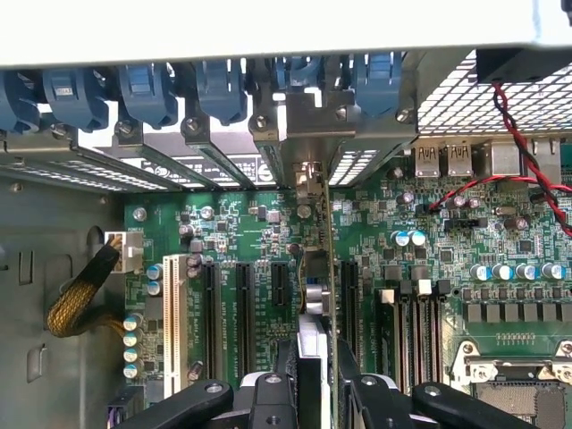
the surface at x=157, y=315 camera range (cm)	21.1
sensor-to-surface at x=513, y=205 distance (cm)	20.6
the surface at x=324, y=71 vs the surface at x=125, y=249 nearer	surface at x=324, y=71
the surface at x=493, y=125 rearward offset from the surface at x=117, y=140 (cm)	5.2
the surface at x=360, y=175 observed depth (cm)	17.0
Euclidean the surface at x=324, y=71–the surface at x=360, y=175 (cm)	7.9
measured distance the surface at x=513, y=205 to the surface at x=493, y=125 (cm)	6.8
